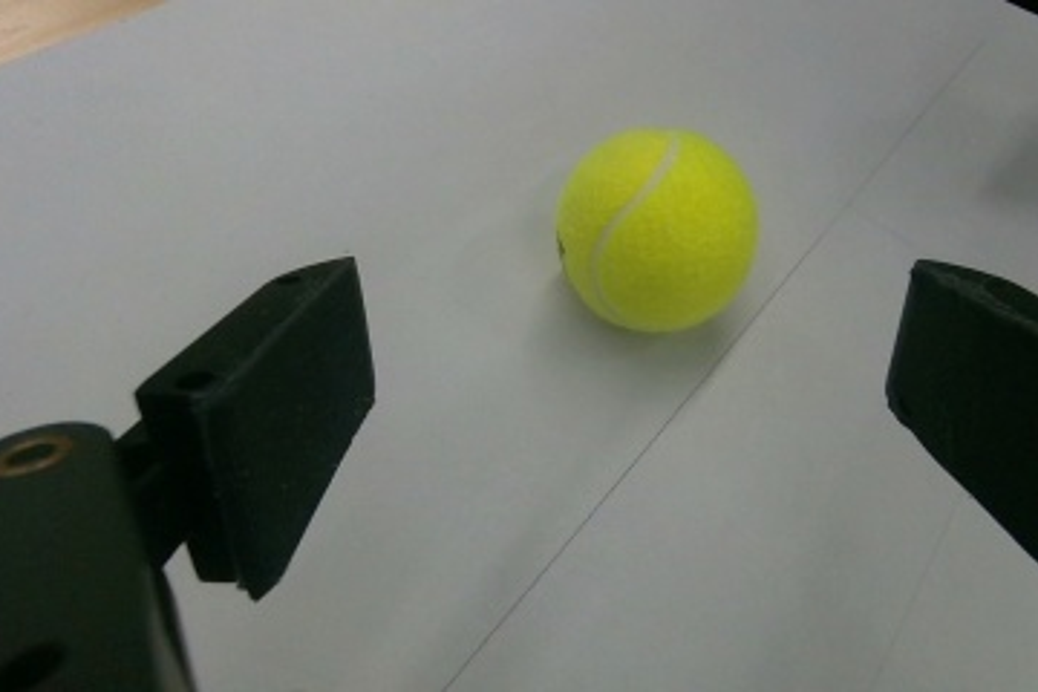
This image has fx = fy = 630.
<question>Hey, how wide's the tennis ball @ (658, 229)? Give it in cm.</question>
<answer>6.2 centimetres.</answer>
